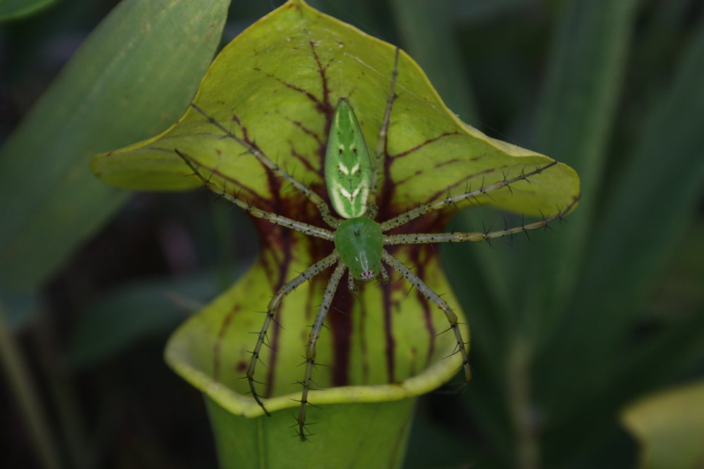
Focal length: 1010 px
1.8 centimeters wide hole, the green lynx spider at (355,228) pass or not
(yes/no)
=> No
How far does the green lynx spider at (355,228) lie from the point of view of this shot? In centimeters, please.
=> 11.3
